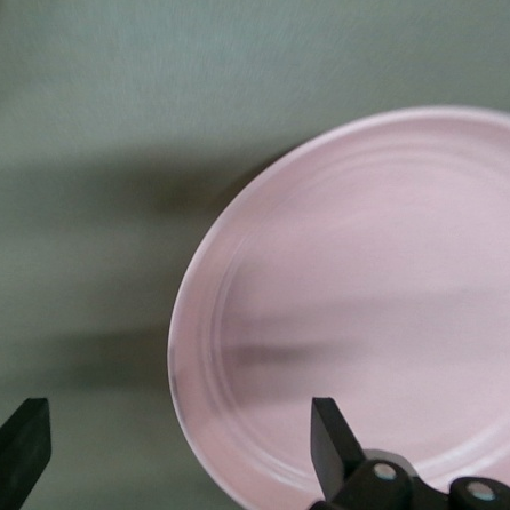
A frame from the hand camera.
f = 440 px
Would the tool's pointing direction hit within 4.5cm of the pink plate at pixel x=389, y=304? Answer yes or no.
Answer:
No
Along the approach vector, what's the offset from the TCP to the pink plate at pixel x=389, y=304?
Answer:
32mm
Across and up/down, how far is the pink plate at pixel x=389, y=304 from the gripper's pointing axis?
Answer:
Right by 89mm, up by 31mm
